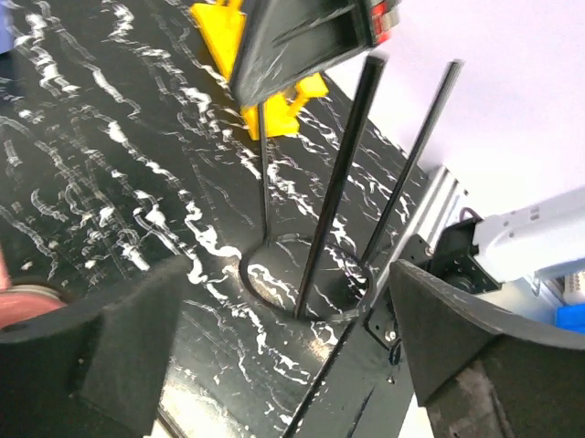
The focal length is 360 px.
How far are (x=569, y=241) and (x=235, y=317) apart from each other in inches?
13.18

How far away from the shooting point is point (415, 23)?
0.580 meters

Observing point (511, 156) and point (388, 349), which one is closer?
point (388, 349)

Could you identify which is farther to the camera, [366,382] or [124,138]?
[366,382]

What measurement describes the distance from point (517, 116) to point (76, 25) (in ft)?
2.192

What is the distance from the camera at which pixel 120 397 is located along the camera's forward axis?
0.092 metres

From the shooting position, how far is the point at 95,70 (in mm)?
420

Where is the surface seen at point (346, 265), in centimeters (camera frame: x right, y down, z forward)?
(7.3, 5.9, 49.1)

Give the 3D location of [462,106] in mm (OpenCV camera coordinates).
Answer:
(299, -207, 629)

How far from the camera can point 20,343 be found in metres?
0.058

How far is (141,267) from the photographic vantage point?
358 millimetres

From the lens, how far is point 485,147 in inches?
25.74

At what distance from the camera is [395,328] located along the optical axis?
0.475m

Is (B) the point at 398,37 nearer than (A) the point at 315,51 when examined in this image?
No

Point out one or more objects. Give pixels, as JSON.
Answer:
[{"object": "ring", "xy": [275, 245]}]

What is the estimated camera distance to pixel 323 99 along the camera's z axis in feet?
2.000
